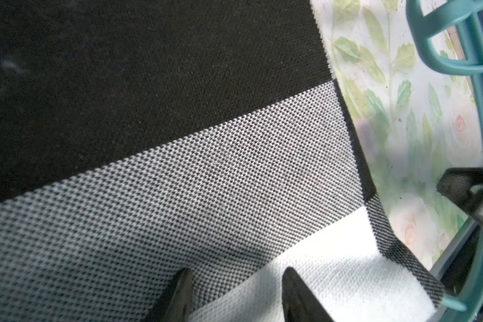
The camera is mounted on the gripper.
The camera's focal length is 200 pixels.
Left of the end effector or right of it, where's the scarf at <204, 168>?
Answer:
In the photo, the scarf at <204, 168> is found to the left of the gripper.
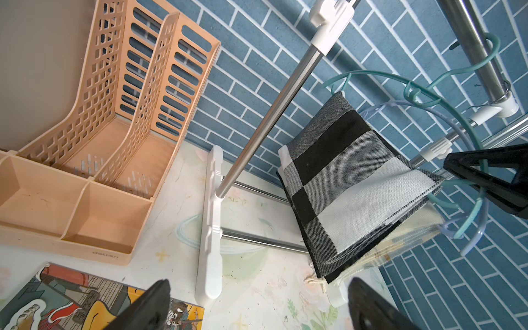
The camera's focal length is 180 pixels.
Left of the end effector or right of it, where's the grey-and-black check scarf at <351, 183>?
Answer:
In the photo, the grey-and-black check scarf at <351, 183> is found to the right of the gripper.
